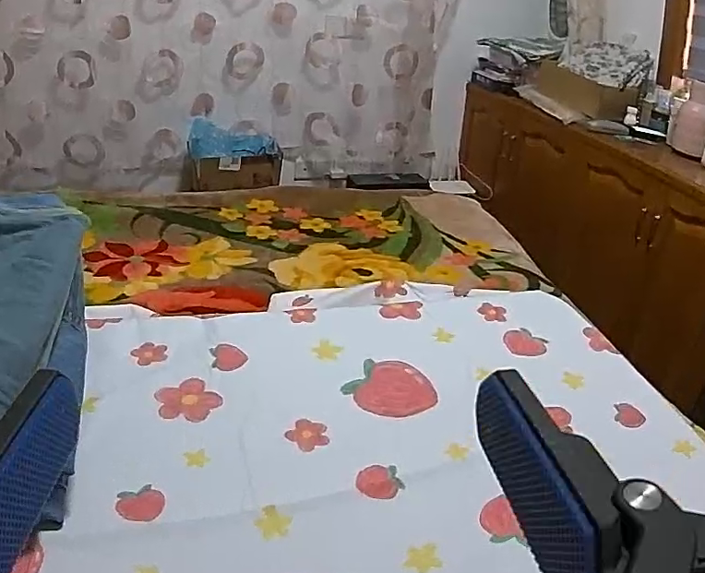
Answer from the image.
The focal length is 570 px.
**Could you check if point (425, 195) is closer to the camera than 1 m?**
no

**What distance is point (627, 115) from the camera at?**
The depth is 1.63 m.

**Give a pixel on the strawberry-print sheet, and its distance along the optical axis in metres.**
(337, 499), 0.36 m

